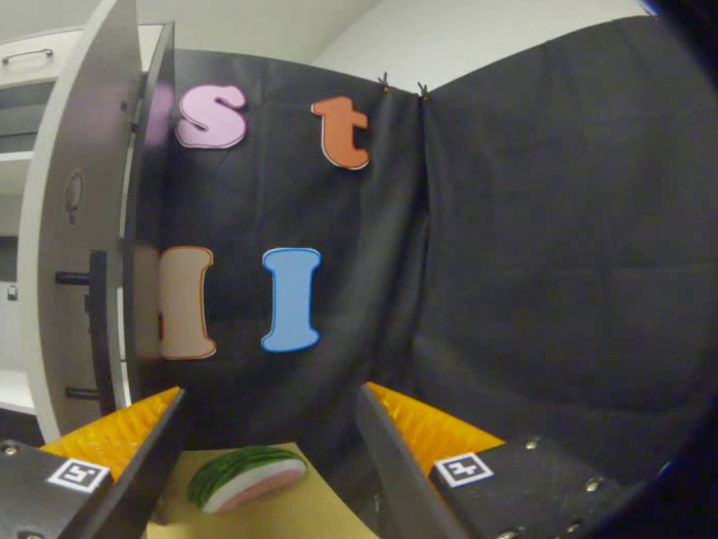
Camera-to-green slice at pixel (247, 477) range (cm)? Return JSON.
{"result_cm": 56.6}
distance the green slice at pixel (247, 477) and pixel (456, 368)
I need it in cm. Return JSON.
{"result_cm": 64.9}
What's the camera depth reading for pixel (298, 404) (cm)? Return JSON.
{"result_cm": 88.5}
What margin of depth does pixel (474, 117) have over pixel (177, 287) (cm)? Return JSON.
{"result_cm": 22.2}
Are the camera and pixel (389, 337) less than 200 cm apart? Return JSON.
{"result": true}
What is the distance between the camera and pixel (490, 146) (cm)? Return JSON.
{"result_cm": 87.9}
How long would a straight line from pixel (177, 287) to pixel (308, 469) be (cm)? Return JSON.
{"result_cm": 67.8}
